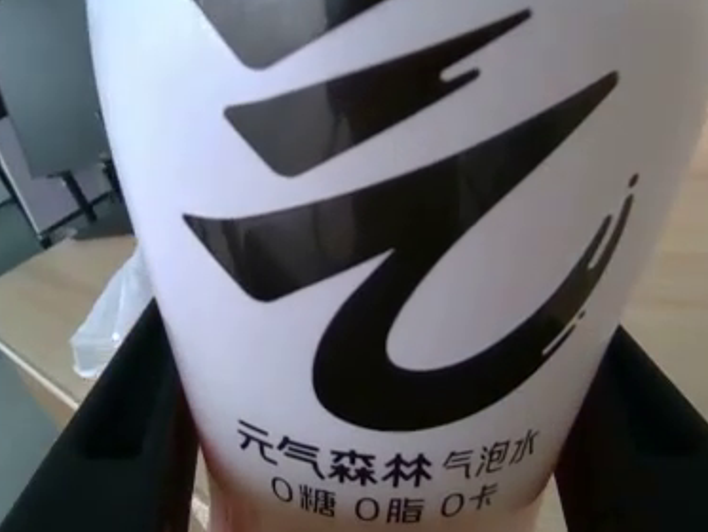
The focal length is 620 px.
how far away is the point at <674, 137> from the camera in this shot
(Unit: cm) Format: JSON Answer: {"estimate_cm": 6.4}
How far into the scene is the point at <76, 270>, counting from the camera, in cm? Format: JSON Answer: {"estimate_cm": 93.7}
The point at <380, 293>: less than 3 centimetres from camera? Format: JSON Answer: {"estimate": false}
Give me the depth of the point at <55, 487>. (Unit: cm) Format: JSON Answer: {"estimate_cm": 7.2}
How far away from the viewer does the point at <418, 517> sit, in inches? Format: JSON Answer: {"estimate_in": 3.2}
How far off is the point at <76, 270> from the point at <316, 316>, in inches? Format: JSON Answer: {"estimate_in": 38.1}
